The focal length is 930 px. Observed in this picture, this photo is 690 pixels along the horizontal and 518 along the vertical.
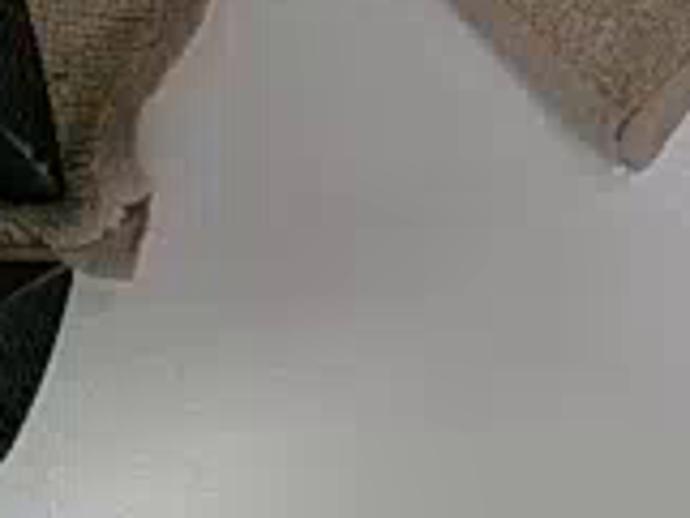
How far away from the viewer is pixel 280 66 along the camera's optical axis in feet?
0.694

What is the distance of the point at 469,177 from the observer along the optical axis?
0.237 meters

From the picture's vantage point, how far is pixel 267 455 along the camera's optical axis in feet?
0.801

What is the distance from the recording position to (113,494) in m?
0.233

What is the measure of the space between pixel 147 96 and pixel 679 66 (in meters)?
0.140

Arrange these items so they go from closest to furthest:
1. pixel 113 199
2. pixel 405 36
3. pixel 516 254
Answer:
1. pixel 113 199
2. pixel 405 36
3. pixel 516 254

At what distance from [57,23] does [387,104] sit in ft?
0.255

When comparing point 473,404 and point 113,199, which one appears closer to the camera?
point 113,199

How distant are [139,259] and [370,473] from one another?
8.9cm

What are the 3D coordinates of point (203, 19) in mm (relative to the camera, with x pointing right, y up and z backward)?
(-30, 51, -196)

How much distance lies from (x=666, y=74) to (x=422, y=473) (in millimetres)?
127

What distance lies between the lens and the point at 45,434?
8.74 inches

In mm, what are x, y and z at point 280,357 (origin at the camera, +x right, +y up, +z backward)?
(-16, -24, -236)

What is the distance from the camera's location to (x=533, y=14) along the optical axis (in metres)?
0.227

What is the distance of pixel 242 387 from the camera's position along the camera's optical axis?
235 mm

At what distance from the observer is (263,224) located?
0.223m

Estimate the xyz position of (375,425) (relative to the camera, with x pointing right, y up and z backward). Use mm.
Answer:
(8, -44, -252)

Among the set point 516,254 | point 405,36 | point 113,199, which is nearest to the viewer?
point 113,199

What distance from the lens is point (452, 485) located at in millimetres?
267

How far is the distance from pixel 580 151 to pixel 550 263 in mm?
32

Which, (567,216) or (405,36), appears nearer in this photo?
(405,36)

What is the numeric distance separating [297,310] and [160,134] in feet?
0.184

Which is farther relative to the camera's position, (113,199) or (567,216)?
(567,216)
